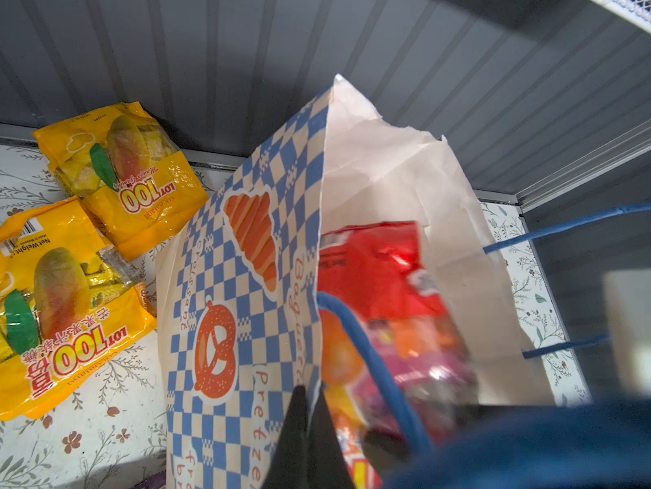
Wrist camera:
The distance from the camera to the point at (x=16, y=106) comes out to 13 in.
Comparing the point at (x=302, y=387) with the point at (x=528, y=177), the nearer to the camera is the point at (x=302, y=387).
In this image, the depth of the point at (x=65, y=44) is roughly 11 in.
Seen from the camera, the point at (x=103, y=236) lies at a depth of 11 in.
Looking through the camera, the point at (x=156, y=429) is about 11 in away.
The range from the camera to the point at (x=22, y=126) is 14 in.
The point at (x=65, y=44) and the point at (x=302, y=387) sit about 17 in from each other.
